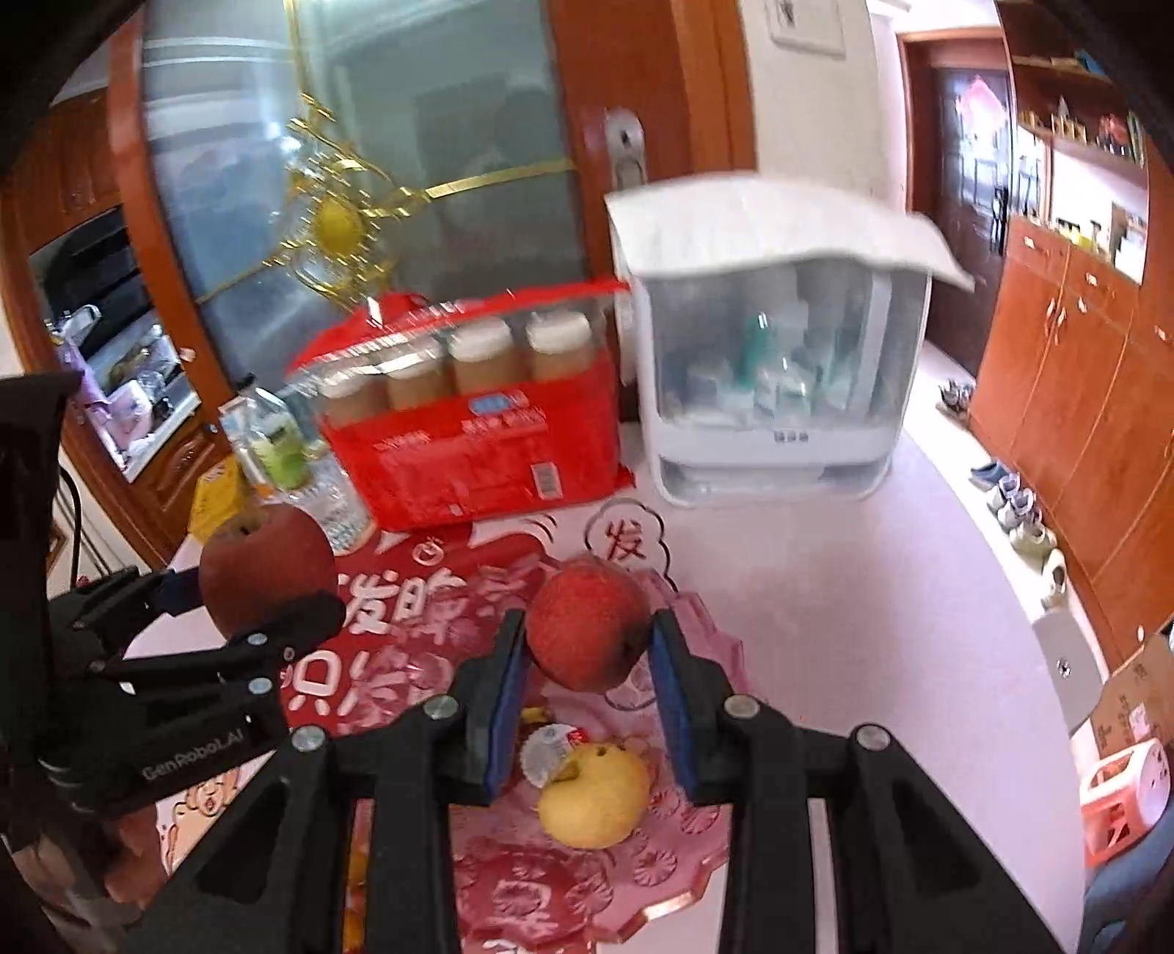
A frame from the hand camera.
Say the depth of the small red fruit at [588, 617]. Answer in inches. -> 4.0 inches
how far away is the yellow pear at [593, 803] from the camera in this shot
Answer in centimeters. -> 21.0 centimeters
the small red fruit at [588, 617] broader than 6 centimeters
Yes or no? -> no
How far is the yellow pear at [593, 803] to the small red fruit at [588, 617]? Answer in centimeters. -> 17.7 centimeters
